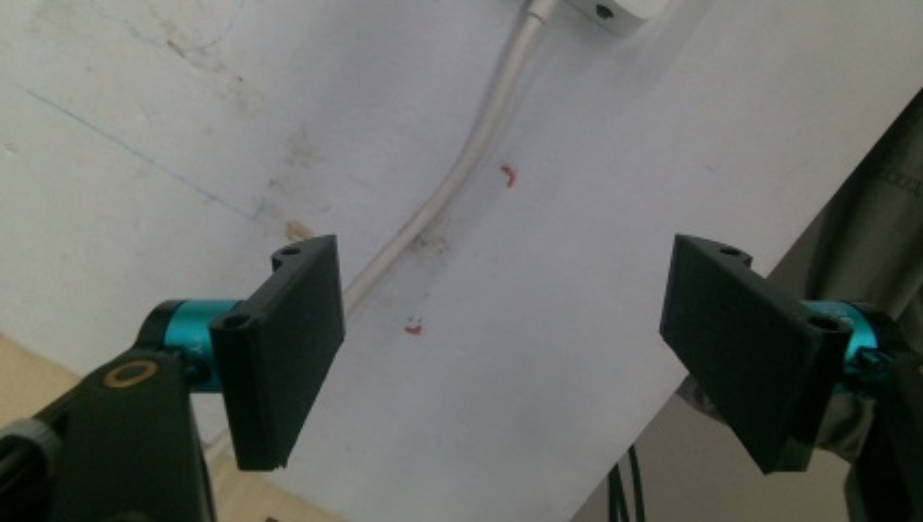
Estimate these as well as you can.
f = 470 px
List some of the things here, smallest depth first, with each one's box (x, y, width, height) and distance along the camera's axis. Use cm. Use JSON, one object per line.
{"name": "white cable", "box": [207, 0, 352, 457], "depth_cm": 21.5}
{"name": "gray fabric", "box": [677, 91, 246, 370], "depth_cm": 34.5}

